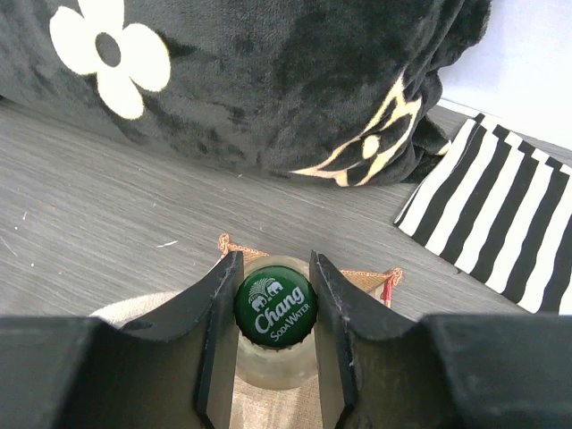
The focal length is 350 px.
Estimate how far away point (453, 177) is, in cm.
42.7
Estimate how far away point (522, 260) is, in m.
0.397
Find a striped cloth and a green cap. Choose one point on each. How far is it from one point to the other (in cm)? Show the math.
Striped cloth: pixel (492, 210), depth: about 42.0 cm
Green cap: pixel (277, 303), depth: about 11.1 cm
Offset in the image plane: about 25.8 cm
Depth offset = 42.0 - 11.1 = 30.9 cm
Straight-line distance = sqrt(offset in the image plane^2 + depth offset^2) = sqrt(25.8^2 + 30.9^2) = 40.3 cm
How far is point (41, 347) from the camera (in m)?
0.033
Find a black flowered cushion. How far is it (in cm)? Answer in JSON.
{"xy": [295, 88], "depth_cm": 27.1}
